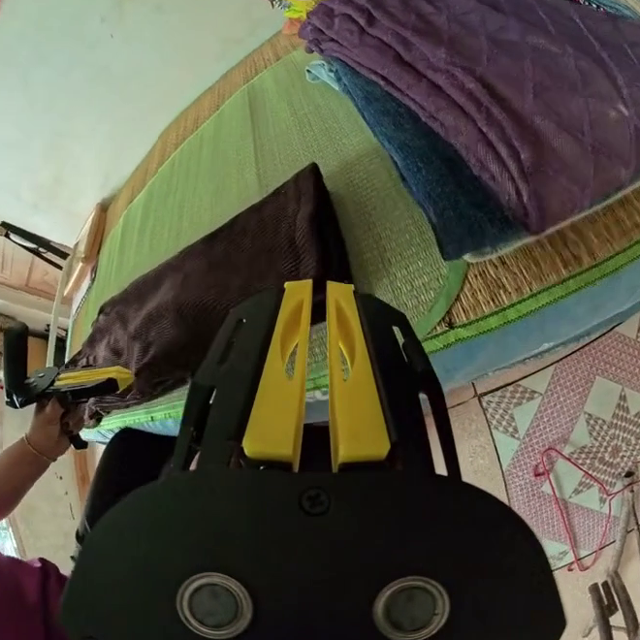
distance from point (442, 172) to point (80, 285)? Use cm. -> Approx. 177.4 cm.
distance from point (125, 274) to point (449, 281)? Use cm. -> Approx. 100.3 cm.
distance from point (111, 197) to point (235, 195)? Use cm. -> Approx. 128.5 cm.
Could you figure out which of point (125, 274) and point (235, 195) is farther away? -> Point (125, 274).
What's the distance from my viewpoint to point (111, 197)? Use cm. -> Approx. 121.0 cm.
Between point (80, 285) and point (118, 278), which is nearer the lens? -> Point (118, 278).
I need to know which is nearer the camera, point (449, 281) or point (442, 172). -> Point (442, 172).
